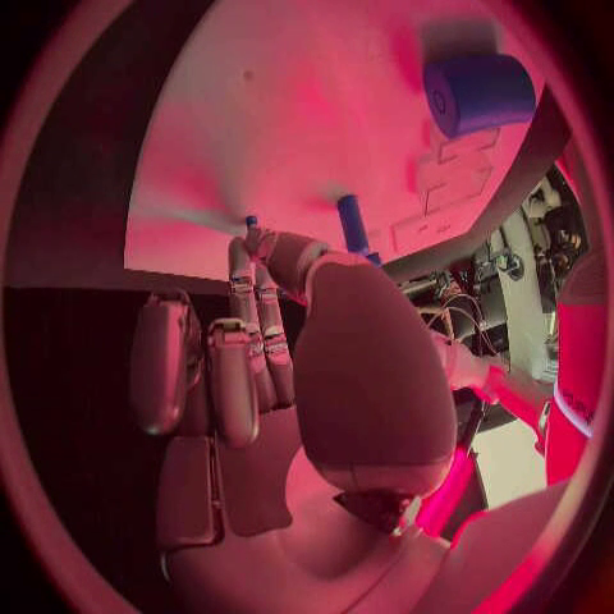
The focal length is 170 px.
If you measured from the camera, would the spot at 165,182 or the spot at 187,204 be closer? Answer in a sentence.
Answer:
The spot at 165,182 is in front.
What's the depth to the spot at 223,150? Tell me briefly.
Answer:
6.9 centimeters.
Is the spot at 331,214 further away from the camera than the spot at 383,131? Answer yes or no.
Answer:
yes
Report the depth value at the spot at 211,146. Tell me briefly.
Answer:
Looks like 6.5 centimeters.
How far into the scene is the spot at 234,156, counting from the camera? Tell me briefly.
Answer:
About 7.4 centimeters.
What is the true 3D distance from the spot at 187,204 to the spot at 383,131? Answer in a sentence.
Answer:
It's about 13.1 centimeters.
